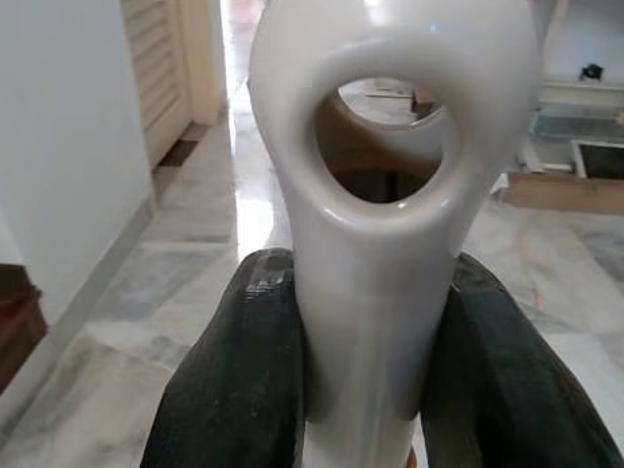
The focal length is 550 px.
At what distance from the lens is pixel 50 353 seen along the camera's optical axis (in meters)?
1.09

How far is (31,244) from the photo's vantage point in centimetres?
101.1

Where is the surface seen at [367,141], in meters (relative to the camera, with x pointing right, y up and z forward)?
(0.007, 0.012, 0.071)

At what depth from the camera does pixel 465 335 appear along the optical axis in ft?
0.24

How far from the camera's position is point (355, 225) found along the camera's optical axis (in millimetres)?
62

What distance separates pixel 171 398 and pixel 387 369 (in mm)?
29

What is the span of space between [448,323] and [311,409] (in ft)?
0.09

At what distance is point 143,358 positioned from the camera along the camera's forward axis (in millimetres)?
1132

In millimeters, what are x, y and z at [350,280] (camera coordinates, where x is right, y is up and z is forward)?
(5, -5, 65)

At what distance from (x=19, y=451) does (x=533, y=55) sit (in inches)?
43.41

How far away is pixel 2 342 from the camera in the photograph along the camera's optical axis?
0.94m

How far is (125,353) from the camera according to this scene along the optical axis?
1.15 m

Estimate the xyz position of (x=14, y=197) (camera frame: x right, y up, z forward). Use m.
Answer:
(-0.517, 0.064, 0.955)

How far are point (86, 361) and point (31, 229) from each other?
0.30 metres

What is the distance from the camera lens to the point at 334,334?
0.238ft

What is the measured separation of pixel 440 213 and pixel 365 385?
0.095 feet

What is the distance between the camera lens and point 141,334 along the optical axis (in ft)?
3.92
